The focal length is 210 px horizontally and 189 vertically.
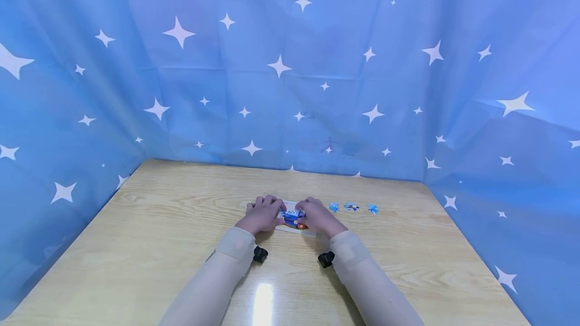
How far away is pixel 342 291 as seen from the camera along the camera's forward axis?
0.456m

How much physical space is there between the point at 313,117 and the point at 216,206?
1.320 feet

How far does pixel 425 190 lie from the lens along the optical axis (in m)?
0.755

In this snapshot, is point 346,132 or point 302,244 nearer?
point 302,244

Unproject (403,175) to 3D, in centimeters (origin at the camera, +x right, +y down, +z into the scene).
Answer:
(42.4, 4.8, 75.8)

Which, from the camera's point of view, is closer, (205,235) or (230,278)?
(230,278)

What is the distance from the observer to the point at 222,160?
28.35 inches

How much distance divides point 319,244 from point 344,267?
127 mm

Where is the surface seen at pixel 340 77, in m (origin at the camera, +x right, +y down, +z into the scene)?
(0.147, -0.245, 0.555)

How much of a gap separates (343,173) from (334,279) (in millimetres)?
397

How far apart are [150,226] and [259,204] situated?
264mm

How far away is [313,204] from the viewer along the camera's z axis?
20.85 inches

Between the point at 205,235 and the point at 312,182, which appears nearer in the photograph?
the point at 205,235

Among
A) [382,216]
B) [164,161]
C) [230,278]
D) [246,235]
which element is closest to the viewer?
[230,278]

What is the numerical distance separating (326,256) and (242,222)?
0.655 feet

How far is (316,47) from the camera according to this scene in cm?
50.9

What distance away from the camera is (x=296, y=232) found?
557 millimetres

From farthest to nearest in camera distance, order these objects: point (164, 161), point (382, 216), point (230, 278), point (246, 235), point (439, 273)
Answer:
point (164, 161)
point (382, 216)
point (439, 273)
point (246, 235)
point (230, 278)

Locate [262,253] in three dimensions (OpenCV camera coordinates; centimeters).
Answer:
(-4.8, 22.0, 47.0)

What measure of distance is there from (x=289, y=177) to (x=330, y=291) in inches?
14.68

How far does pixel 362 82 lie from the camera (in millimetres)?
563

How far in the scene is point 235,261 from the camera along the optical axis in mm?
403

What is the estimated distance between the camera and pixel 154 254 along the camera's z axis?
1.525 ft
